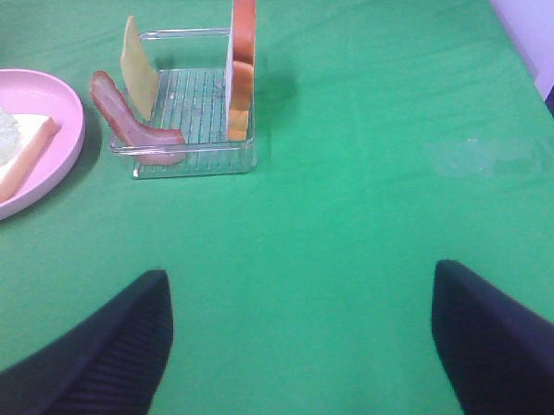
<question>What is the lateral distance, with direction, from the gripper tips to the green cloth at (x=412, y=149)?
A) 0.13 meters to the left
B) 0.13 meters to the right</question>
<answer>B)</answer>
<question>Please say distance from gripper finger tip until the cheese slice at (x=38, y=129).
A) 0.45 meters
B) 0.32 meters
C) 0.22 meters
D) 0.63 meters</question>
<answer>A)</answer>
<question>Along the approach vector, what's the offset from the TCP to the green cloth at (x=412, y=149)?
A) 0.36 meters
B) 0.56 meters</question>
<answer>A)</answer>
